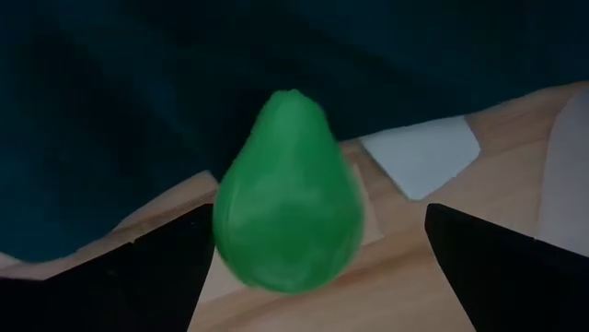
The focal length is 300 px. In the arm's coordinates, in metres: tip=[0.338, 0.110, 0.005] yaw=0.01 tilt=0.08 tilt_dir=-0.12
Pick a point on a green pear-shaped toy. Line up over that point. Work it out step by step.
Green pear-shaped toy: pixel (287, 217)
Going straight down, the gripper lands at: (323, 220)
Gap right in the picture ≈ -0.014 m
Gap up in the picture ≈ 0.013 m
Picture right, in the arm's axes = (cos(yaw), sin(yaw)) = (cos(0.01), sin(0.01)) = (1.000, 0.010)
Picture up, in the arm's axes = (-sin(yaw), cos(yaw)) = (-0.010, 1.000)
Move = gap right · picture right + gap up · picture up = -0.014 · (1.000, 0.010) + 0.013 · (-0.010, 1.000) = (-0.014, 0.013) m
Goal = tip + move = (0.338, 0.110) + (-0.014, 0.013) = (0.324, 0.123) m
Distance to move = √((-0.014)² + 0.013²) = 0.019 m
Lined up before the move (within 0.02 m)? 0.019 < 0.02, so yes
